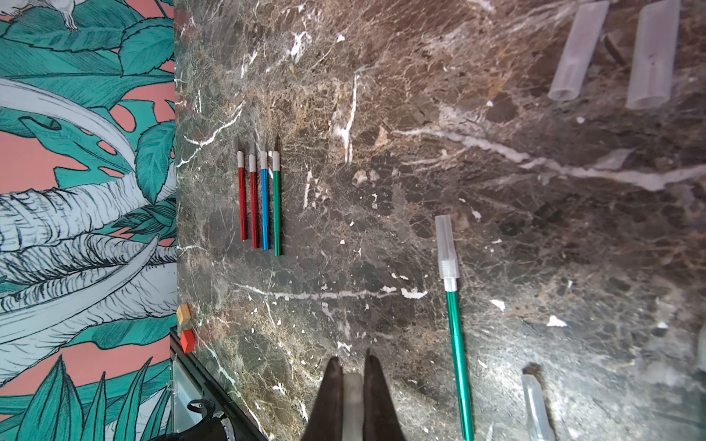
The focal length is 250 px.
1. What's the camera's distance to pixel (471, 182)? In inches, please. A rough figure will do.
Pixel (471, 182) sits about 6 inches away.
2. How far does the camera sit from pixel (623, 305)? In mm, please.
Pixel (623, 305) sits about 122 millimetres away.
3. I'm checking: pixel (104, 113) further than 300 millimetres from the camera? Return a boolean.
True
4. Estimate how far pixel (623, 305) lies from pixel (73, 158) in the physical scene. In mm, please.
That's roughly 732 millimetres.
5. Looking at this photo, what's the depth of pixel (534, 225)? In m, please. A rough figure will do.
That's 0.14 metres.
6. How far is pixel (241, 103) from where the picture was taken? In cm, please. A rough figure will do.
35 centimetres, roughly.
